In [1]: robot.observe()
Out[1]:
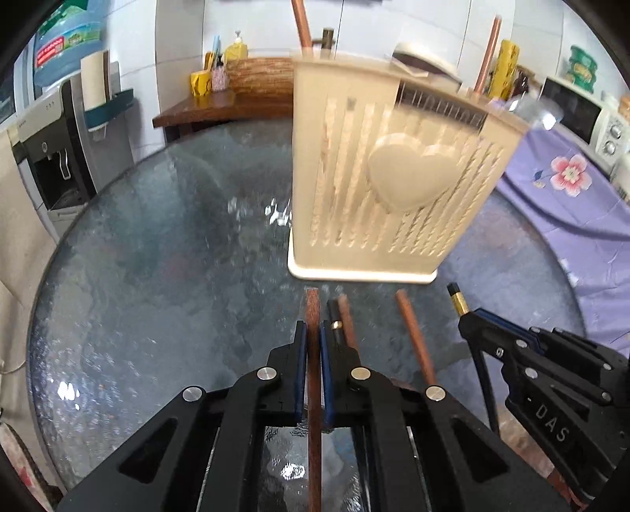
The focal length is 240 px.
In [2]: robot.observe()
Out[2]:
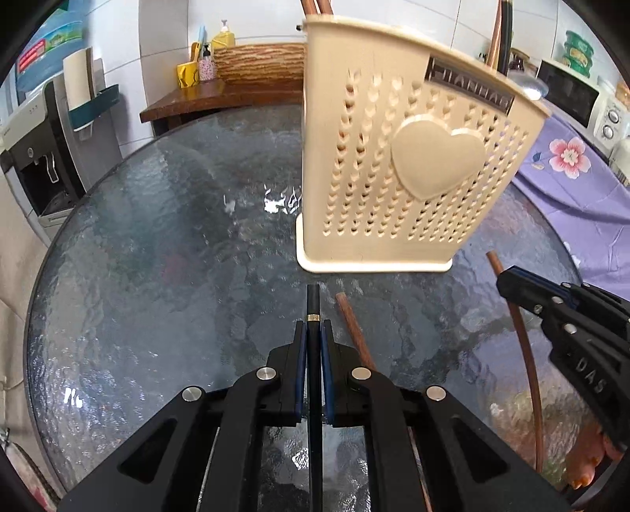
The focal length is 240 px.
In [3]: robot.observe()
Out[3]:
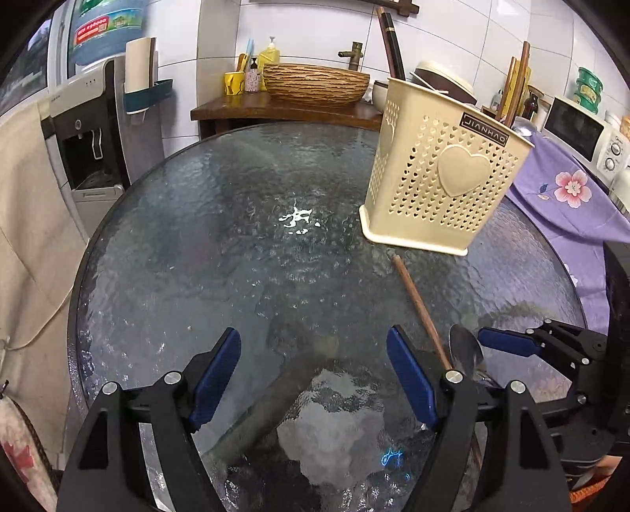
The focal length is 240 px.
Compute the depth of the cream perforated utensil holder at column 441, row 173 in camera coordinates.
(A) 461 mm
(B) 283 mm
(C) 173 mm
C
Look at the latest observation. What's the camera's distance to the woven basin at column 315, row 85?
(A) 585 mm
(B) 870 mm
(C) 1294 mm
A
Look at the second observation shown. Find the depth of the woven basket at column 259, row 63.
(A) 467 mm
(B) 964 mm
A
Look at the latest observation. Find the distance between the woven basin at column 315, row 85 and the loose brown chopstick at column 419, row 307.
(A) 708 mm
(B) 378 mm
A
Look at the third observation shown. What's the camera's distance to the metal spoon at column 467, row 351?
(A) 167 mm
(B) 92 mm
A
